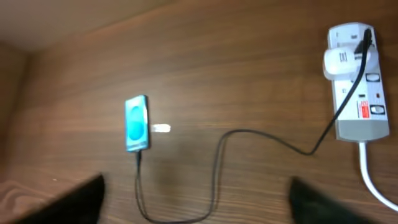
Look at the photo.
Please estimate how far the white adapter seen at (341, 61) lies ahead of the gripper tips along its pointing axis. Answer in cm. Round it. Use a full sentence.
Ignoring sideways offset, the white adapter seen at (341, 61) is ahead of the fingertips along the gripper's axis by 25 cm.
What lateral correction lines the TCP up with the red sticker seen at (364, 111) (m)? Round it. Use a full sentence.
The TCP must translate sideways to align with the red sticker seen at (364, 111), by 0.26 m right.
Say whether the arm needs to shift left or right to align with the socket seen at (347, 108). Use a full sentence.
Aligning the TCP with the socket seen at (347, 108) requires a shift to the right.
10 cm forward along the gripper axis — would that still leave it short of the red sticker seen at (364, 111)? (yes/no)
Yes
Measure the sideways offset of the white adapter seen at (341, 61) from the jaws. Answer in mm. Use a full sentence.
The side-to-side move that centers the gripper on the white adapter seen at (341, 61) is 227 mm right.
